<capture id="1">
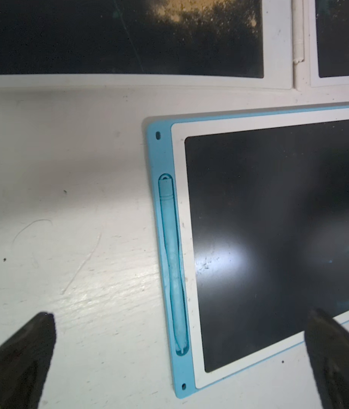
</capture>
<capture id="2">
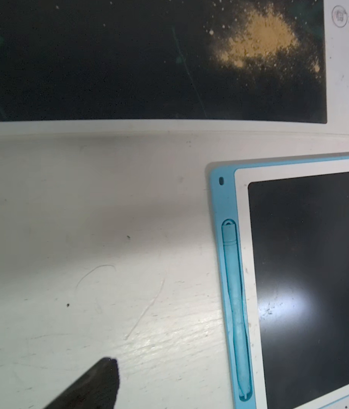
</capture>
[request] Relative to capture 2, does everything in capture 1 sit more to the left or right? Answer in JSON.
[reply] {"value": "left"}
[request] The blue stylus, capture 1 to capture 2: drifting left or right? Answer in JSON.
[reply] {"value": "right"}
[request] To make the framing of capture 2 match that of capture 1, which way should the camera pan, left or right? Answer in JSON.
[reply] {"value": "right"}
